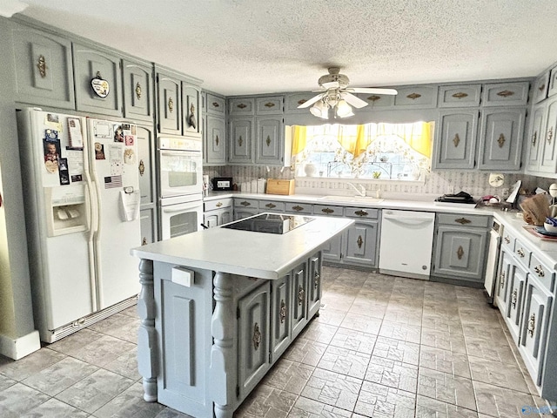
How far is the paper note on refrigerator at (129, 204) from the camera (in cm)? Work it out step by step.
Edges: (129, 186), (129, 221)
Actual size ≈ 30.2 cm
Size in the image = 221 − 186 = 35 px
Focal length ≈ 340 px
Depth = focal length × actual size ÷ size in the image = 340 × 30.2 ÷ 35 = 293.4 cm
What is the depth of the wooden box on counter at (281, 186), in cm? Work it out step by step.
Edges: (266, 186), (294, 187)
Actual size ≈ 40.9 cm
Size in the image = √((294 − 266)² + (187 − 186)²) = 28 px
Depth = focal length × actual size ÷ size in the image = 340 × 40.9 ÷ 28 = 496.6 cm
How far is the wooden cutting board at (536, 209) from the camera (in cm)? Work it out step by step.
Edges: (536, 194), (536, 225)
Actual size ≈ 25.5 cm
Size in the image = 225 − 194 = 31 px
Depth = focal length × actual size ÷ size in the image = 340 × 25.5 ÷ 31 = 279.7 cm
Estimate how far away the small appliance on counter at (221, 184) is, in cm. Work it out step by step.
Edges: (212, 184), (233, 184)
Actual size ≈ 32.2 cm
Size in the image = 233 − 212 = 21 px
Depth = focal length × actual size ÷ size in the image = 340 × 32.2 ÷ 21 = 521.3 cm
